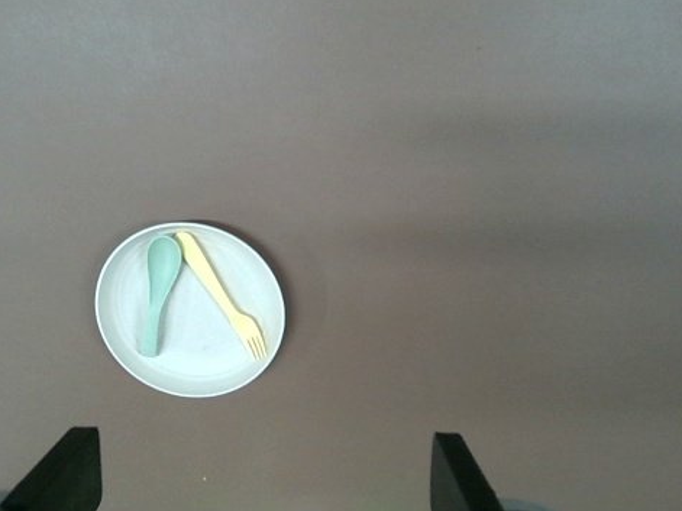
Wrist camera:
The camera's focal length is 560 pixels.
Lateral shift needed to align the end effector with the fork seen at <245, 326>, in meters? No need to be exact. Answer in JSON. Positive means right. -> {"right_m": -0.05}
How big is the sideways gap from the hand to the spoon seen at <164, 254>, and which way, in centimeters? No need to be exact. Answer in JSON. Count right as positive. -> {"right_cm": -13}
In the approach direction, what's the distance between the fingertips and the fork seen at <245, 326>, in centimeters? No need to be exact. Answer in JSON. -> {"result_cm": 43}
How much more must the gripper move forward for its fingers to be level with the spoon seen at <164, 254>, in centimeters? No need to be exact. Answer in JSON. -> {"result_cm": 41}
